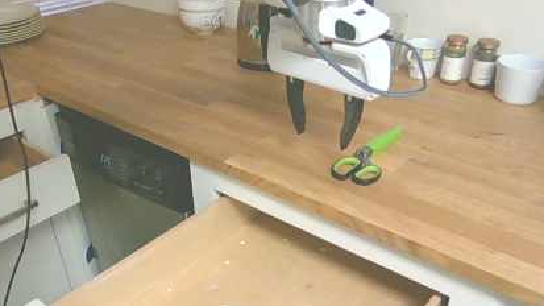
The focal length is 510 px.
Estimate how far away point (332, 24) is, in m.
0.643
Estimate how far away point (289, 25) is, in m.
0.723
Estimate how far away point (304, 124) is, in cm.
81.2
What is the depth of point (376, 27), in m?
0.634
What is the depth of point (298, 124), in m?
0.804
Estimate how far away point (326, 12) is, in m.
0.642
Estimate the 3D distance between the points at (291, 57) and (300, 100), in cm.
7.2
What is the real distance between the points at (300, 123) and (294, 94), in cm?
4.9
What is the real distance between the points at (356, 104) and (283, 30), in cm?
14.9
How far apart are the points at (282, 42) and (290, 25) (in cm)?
3.1
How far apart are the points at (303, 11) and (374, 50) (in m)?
0.105
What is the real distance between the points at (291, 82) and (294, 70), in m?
0.028
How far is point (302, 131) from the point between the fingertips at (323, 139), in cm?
3.9
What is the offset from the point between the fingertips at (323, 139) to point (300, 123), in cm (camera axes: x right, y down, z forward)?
-3.4, -2.6, 0.9
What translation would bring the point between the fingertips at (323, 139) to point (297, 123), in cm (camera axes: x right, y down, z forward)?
-4.0, -2.6, 1.1
